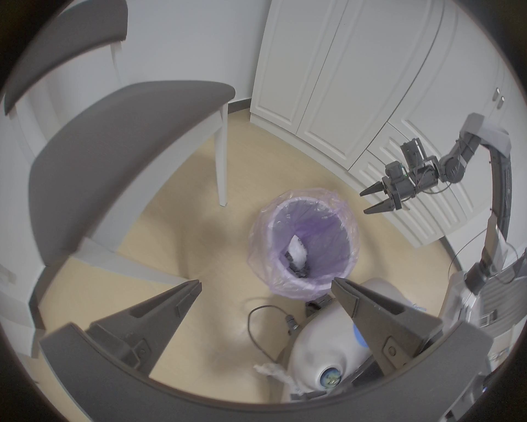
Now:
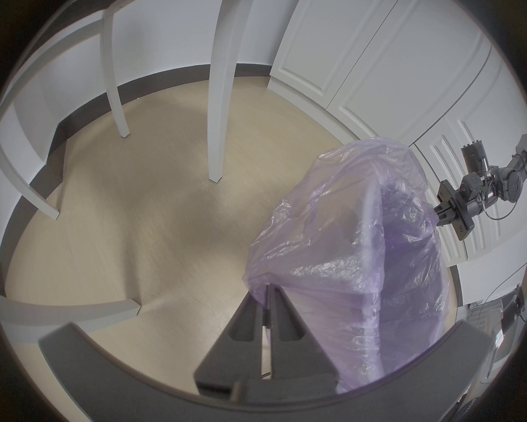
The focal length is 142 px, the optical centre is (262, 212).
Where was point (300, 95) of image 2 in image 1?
[275, 126]
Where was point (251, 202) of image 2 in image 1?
[246, 215]
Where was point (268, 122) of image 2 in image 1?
[252, 156]
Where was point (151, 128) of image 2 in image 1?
[174, 173]
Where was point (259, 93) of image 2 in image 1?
[244, 128]
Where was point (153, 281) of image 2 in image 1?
[195, 265]
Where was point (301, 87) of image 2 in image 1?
[275, 120]
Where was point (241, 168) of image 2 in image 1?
[238, 195]
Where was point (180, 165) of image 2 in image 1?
[200, 198]
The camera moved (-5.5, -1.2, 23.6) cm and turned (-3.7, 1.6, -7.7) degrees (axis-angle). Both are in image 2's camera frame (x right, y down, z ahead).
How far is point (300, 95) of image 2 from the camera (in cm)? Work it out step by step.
Match in image 1: (275, 126)
Lens distortion: too large to triangulate
Depth ≈ 60.9 cm
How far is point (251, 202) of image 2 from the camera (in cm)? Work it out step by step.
Match in image 1: (246, 215)
Lens distortion: small
Corrected for the turn = (246, 215) rotated by (3.7, -1.6, 7.7) degrees = (242, 203)
Shift in x = 242 − 251 = -9 px, too small to triangulate
Depth ≈ 33.8 cm
